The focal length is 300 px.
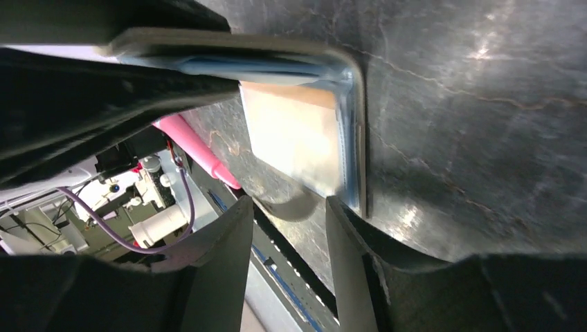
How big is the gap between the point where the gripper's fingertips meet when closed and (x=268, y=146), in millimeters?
76

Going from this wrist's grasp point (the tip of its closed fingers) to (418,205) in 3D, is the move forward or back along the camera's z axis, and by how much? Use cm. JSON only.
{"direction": "back", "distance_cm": 2.7}

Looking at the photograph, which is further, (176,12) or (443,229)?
(443,229)

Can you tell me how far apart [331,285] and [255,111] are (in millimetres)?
145

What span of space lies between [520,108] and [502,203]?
0.031 meters

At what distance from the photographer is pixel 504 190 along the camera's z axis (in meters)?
0.090

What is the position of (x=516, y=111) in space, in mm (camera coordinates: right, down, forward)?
(60, -15, 79)

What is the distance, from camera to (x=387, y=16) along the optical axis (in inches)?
3.83

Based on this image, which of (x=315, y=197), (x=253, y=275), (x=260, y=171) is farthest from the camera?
(x=253, y=275)

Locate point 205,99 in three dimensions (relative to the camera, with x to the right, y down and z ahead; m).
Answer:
(-0.029, -0.022, 0.098)

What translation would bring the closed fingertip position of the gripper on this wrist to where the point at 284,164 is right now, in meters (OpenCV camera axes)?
(-0.004, -0.019, 0.057)

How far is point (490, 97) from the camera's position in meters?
0.082

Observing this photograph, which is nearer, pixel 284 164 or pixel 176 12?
pixel 176 12

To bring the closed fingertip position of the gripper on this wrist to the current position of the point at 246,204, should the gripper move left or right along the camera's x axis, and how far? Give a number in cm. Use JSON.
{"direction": "left", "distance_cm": 1.8}

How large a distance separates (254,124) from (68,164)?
132 mm

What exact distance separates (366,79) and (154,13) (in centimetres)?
7.6

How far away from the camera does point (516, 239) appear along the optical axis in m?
0.094

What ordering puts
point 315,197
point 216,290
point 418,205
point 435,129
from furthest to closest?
point 315,197
point 418,205
point 435,129
point 216,290

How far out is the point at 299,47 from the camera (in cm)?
10.0

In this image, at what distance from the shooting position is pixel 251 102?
0.208m

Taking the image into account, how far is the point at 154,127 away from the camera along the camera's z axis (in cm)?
48.9

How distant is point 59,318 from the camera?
3.0 cm

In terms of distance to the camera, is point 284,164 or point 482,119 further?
point 284,164

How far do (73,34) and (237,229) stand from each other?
0.261ft

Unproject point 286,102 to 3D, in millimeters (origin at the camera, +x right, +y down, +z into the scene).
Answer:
(-3, -37, 170)

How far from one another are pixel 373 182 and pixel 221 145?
211mm

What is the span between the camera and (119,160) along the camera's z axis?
0.454 m
